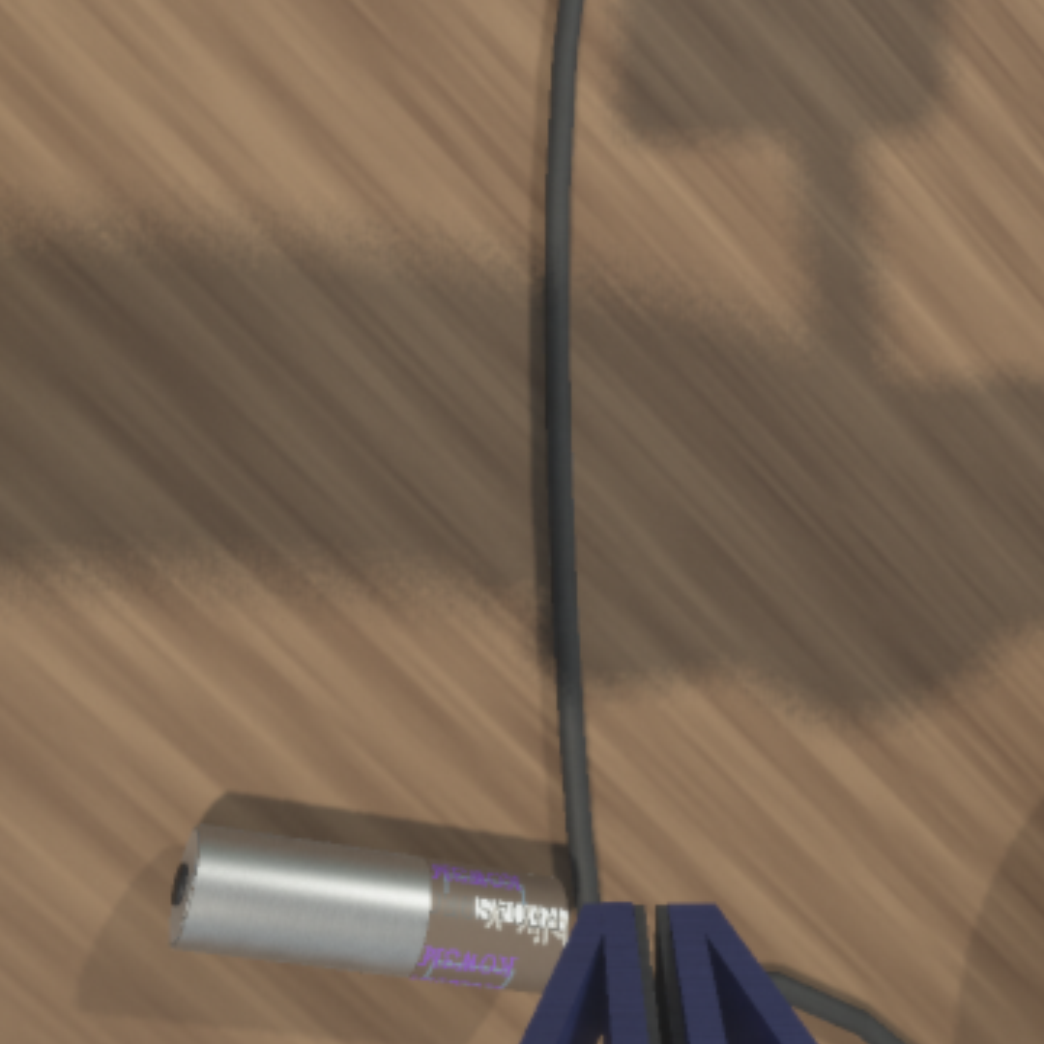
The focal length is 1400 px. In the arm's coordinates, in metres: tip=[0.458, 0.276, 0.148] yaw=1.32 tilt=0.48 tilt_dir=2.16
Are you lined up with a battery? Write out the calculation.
Battery: pixel (366, 912)
Going straight down, the gripper lands at: (337, 701)
Error right in the image ≈ 0.001 m
Error up in the image ≈ -0.034 m
Image right, in the arm's axes = (cos(yaw), sin(yaw)) = (cos(1.32), sin(1.32)) = (0.248, 0.969)
Image up, in the arm's axes = (-sin(yaw), cos(yaw)) = (-0.969, 0.248)
Move = error right × image right + error up × image up = 0.001 × (0.248, 0.969) + (-0.034) × (-0.969, 0.248) = (0.033, -0.007) m
Target = tip + move = (0.458, 0.276) + (0.033, -0.007) = (0.491, 0.269) m
Length of the move = √(0.033² + (-0.007)²) = 0.034 m
Lined up (within 0.02 m)? 0.034 ≥ 0.02, so no
